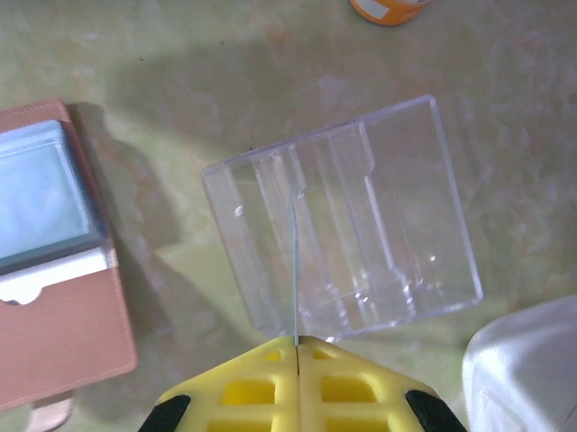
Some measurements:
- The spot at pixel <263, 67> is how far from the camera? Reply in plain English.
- From the lens, the spot at pixel <263, 67> is about 0.209 m away.
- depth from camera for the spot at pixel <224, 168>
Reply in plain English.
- The spot at pixel <224, 168> is at a depth of 0.212 m.
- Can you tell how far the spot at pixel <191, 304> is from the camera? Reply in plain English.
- The camera sees the spot at pixel <191, 304> at a depth of 0.218 m.
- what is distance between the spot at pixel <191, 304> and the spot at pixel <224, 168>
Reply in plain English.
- The direct distance between the spot at pixel <191, 304> and the spot at pixel <224, 168> works out to 0.087 m.
